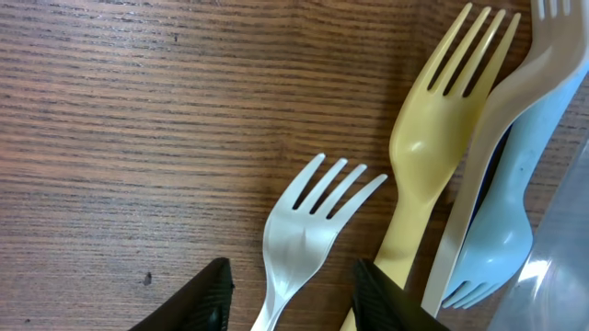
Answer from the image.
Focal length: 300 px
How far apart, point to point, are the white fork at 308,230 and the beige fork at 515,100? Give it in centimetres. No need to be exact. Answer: about 8cm
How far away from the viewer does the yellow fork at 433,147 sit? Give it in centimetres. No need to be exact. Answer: about 10cm
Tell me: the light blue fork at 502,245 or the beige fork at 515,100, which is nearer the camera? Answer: the beige fork
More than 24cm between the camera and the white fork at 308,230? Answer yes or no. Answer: no
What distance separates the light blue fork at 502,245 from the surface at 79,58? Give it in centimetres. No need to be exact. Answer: about 16cm
